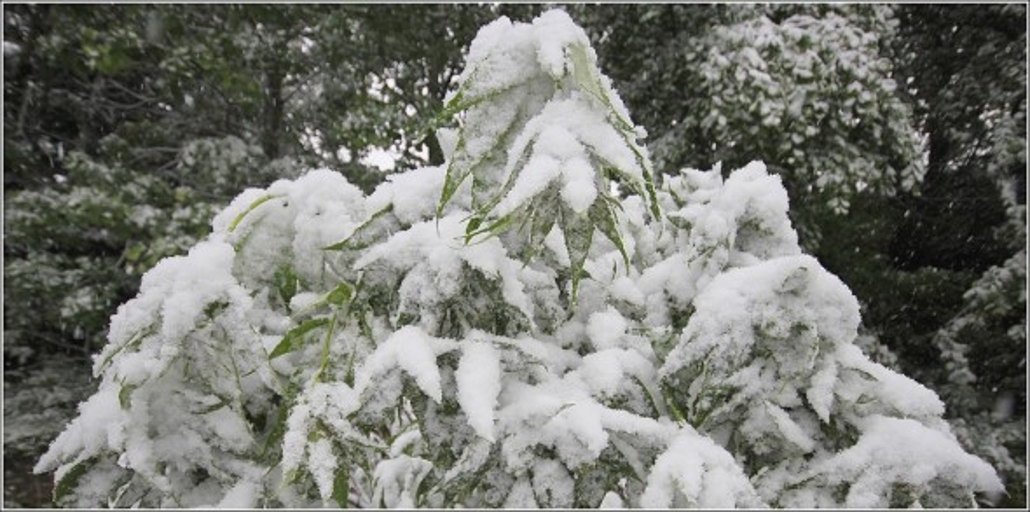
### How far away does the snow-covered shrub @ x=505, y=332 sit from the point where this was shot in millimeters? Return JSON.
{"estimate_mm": 1137}

